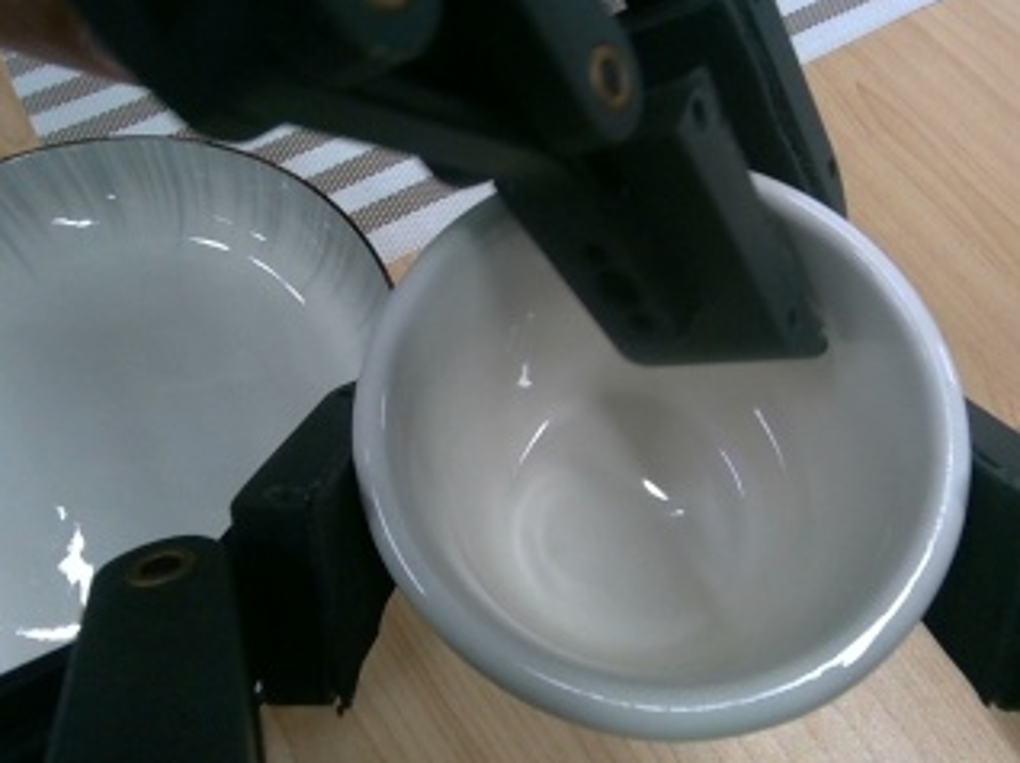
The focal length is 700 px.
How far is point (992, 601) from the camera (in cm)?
7.1
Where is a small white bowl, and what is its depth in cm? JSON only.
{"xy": [665, 530], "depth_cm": 9.4}
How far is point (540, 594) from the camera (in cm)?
9.1
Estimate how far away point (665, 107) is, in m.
0.066
